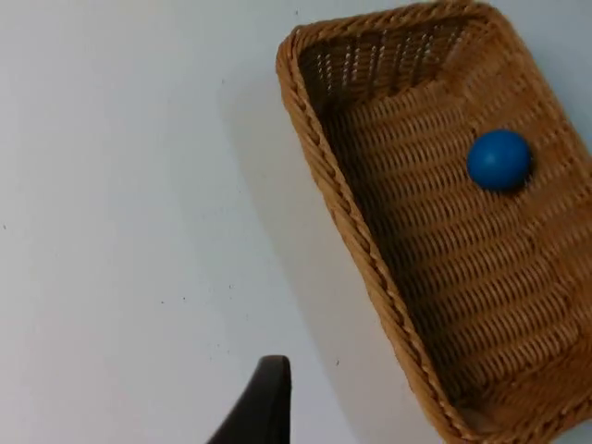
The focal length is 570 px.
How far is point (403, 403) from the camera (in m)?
0.373
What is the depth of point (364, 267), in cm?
33.9
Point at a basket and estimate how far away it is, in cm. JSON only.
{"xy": [435, 232], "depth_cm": 42.3}
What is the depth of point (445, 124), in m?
0.463
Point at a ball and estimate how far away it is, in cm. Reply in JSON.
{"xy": [499, 160], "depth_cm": 40.9}
